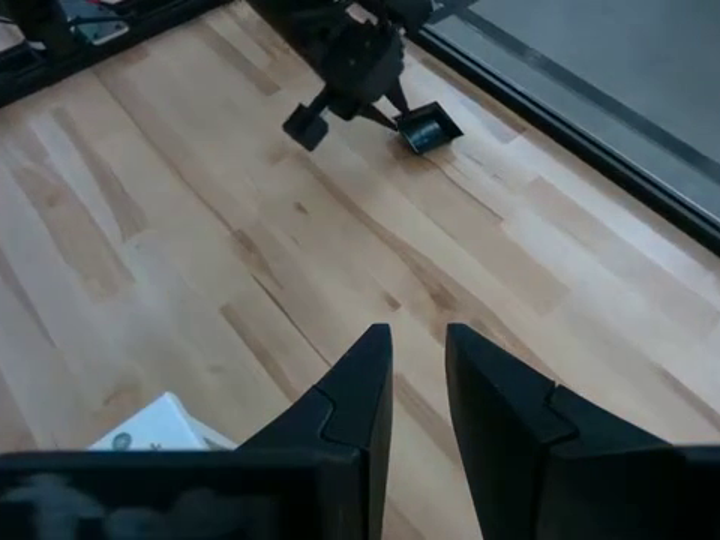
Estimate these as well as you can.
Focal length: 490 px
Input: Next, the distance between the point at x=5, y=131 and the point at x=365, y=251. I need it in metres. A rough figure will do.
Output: ~0.47 metres
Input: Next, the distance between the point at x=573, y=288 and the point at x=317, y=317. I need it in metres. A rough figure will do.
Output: ~0.24 metres
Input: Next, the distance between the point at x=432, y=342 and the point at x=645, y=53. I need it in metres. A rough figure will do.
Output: ~2.10 metres
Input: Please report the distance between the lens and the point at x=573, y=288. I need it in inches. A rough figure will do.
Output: ~18 inches
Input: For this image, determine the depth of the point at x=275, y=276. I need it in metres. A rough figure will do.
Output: ~0.48 metres
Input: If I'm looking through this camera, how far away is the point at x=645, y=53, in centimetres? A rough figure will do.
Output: ~193 centimetres
